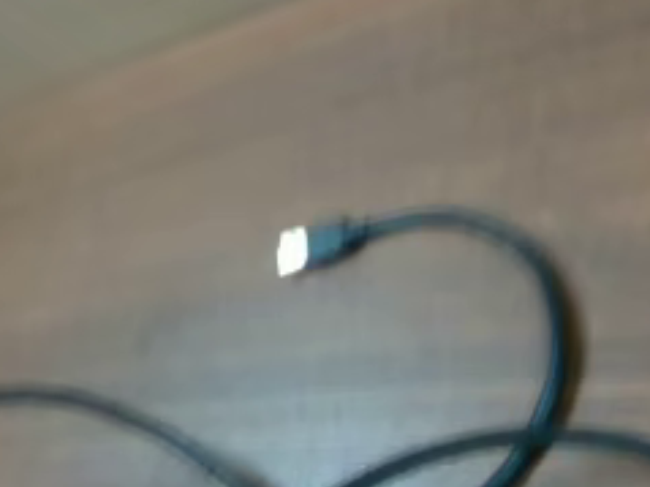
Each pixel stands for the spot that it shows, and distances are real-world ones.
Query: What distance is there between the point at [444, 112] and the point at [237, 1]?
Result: Roughly 185 mm in a straight line.
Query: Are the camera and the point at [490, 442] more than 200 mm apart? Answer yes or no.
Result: yes
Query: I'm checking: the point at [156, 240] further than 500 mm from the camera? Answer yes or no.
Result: no
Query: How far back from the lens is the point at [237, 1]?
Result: It's about 494 mm away.
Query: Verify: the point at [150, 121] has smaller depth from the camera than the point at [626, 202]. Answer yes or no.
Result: no
